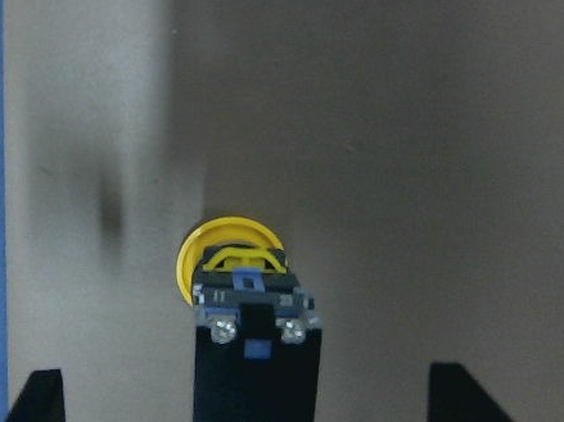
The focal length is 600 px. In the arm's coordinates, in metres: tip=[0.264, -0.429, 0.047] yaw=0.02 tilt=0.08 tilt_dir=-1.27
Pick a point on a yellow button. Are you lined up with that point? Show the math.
Yellow button: at (231, 257)
Spot straight below the gripper: (241, 379)
Error right in the image ≈ 0.000 m
Error up in the image ≈ 0.025 m
Image right, in the arm's axes = (cos(yaw), sin(yaw)) = (cos(0.02), sin(0.02)) = (1.000, 0.020)
Image up, in the arm's axes = (-sin(yaw), cos(yaw)) = (-0.020, 1.000)
Move = error right * image right + error up * image up = 0.000 * (1.000, 0.020) + 0.025 * (-0.020, 1.000) = (-0.001, 0.025) m
Target = tip + move = (0.264, -0.429) + (-0.001, 0.025) = (0.263, -0.404) m
Length of the move = sqrt((-0.001)^2 + 0.025^2) = 0.025 m
Lined up (within 0.02 m)? 0.025 >= 0.02, so no
